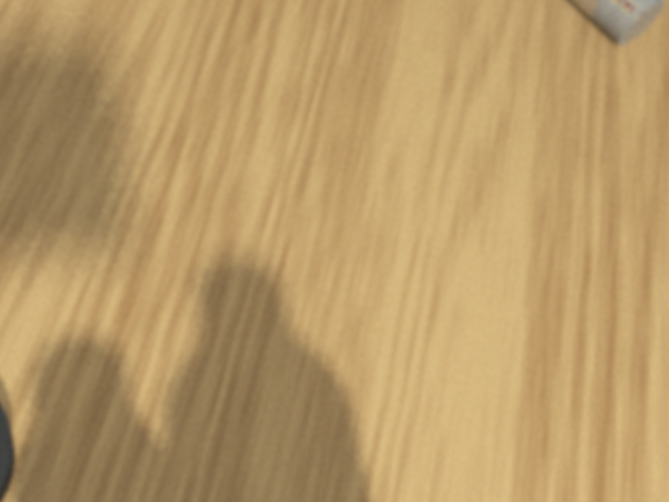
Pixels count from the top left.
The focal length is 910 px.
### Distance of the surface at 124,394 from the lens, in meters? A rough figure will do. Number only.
0.30

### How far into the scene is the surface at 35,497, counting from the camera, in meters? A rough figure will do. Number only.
0.28

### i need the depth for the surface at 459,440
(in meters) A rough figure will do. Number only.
0.32

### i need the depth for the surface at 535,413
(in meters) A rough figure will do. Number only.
0.33

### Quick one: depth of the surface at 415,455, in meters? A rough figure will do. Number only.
0.31

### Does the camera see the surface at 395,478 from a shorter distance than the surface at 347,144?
yes

